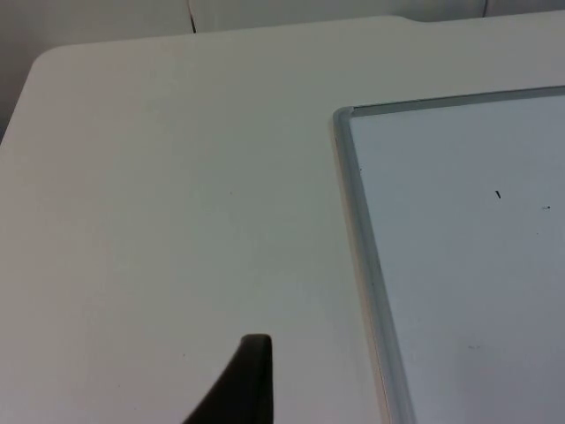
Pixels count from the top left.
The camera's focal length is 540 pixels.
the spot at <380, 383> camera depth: 0.391 metres
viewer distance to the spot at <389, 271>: 0.452 metres
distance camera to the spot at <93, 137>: 0.593 metres
